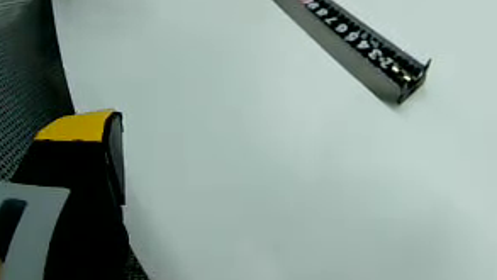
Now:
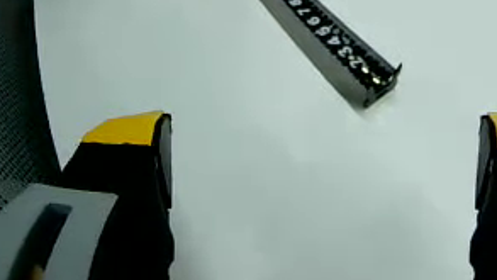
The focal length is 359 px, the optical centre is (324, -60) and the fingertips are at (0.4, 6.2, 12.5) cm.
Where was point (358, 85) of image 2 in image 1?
[392, 84]
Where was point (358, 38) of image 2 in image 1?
[386, 40]
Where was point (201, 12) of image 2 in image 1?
[228, 28]
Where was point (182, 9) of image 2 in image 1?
[209, 26]
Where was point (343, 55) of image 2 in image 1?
[373, 57]
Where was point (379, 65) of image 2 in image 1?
[408, 63]
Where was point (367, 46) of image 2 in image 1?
[395, 47]
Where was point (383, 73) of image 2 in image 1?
[413, 70]
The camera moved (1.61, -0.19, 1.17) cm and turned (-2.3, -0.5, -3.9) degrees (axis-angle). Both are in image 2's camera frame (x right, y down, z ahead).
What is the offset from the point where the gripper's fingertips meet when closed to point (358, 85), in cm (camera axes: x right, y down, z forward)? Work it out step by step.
Match in image 1: (392, 84)
Lens distortion: large, but it has little effect on this depth
Corrected for the turn = (392, 84) rotated by (2.3, 0.5, 3.9) degrees = (385, 72)
Parallax in x = 385 - 358 = 27 px
Pixels from centre = 385 - 324 = 61 px
Depth = (focal length * move right - pixels from centre * move ahead) / parallax = (359 * 1.61 - 61 * 1.17) / 27 = (577.99 - 71.37) / 27 = 506.62 / 27 = 18.8 cm
Right of the camera ~ 1.9 cm
Down from the camera ~ 8.1 cm
Offset = (right, down, depth) - fingertips = (1.9, 8.1, 18.8) - (0.4, 6.2, 12.5) = (1.5, 1.9, 6.3) cm
Between the fingers? no
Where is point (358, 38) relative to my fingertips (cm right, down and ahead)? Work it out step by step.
Match in image 1: (386, 40)
Lens distortion: small
Corrected for the turn = (386, 40) rotated by (2.3, 0.5, 3.9) degrees = (382, 29)
Parallax in x = 382 - 358 = 24 px
Pixels from centre = 382 - 324 = 58 px
Depth = (focal length * move right - pixels from centre * move ahead) / parallax = (359 * 1.61 - 58 * 1.17) / 24 = (577.99 - 67.86) / 24 = 510.13 / 24 = 21.3 cm
Right of the camera = (x - centre x) * depth / focal length = (358 - 324) * 21.3 / 359 = 2.0 cm
Down from the camera = (y - centre y) * depth / focal length = (38 - (-60)) * 21.3 / 359 = 5.8 cm
Offset = (right, down, depth) - fingertips = (2.0, 5.8, 21.3) - (0.4, 6.2, 12.5) = (1.6, -0.4, 8.8) cm
Between the fingers? no
